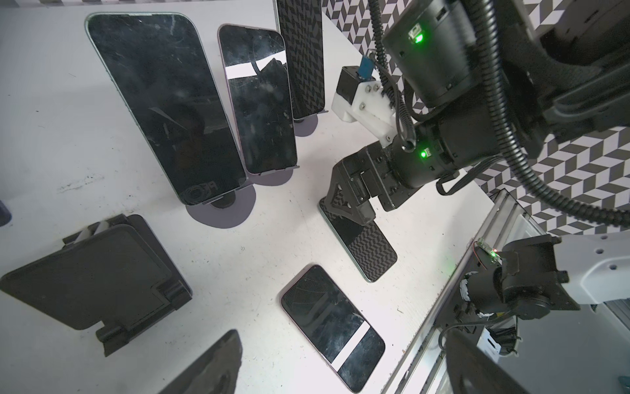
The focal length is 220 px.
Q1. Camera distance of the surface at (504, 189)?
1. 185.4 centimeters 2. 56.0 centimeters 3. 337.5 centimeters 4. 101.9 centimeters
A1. 2

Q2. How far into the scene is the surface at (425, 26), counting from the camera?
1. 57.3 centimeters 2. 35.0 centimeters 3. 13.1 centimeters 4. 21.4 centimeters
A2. 3

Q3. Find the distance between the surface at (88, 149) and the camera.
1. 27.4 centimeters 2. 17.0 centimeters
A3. 1

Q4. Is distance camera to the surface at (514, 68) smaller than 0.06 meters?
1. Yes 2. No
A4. 2

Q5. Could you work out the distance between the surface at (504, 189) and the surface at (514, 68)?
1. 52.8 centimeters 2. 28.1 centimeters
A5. 1

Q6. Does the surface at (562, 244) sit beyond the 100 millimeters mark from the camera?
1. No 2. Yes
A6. 2

